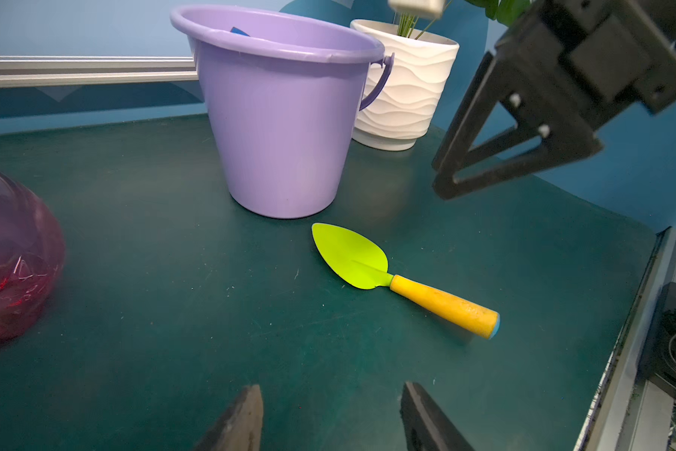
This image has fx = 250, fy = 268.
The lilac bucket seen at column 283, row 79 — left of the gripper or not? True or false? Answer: True.
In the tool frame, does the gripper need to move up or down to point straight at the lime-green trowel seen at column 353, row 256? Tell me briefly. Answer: The gripper should go down.
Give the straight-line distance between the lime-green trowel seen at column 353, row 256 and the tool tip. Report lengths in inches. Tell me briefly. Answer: That's about 7.3 in.
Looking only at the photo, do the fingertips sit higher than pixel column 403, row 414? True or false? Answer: True.
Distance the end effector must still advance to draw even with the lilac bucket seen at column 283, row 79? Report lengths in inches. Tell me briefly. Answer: 7.0 in forward.
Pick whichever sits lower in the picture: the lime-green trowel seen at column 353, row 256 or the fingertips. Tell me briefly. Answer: In the picture, the fingertips appear lower than the lime-green trowel seen at column 353, row 256.
